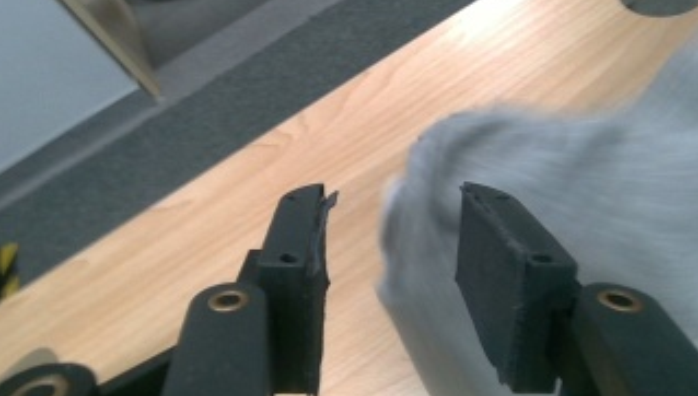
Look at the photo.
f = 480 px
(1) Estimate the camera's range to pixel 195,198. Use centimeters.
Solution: 33.0 cm
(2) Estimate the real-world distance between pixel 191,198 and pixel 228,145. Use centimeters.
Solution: 91.2 cm
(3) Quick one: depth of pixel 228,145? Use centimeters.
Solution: 121.2 cm
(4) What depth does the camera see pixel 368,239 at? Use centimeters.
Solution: 27.3 cm
